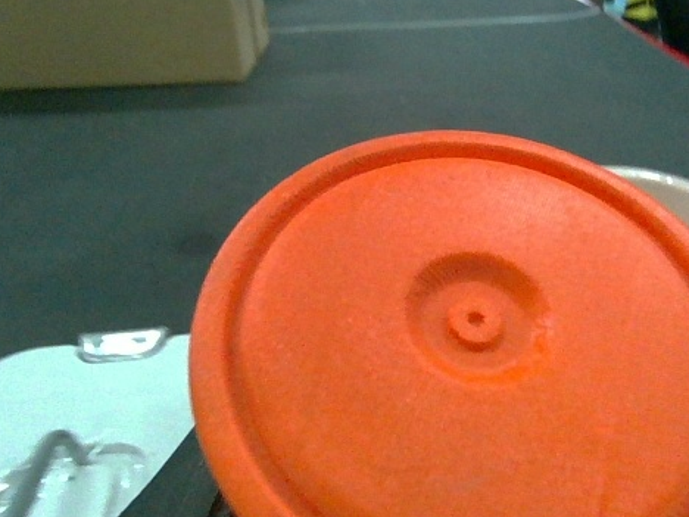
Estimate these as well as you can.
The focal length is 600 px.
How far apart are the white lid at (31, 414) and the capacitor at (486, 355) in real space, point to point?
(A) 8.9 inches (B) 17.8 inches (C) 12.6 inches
B
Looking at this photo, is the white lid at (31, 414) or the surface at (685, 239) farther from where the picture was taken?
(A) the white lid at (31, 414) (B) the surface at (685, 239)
A
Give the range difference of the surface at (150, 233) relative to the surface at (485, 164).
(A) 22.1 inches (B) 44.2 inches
A
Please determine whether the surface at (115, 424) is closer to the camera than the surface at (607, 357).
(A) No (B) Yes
A
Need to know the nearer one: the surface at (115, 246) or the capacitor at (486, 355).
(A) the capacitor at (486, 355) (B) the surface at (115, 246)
A
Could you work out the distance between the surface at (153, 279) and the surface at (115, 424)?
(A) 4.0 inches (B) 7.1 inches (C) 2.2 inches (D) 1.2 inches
B
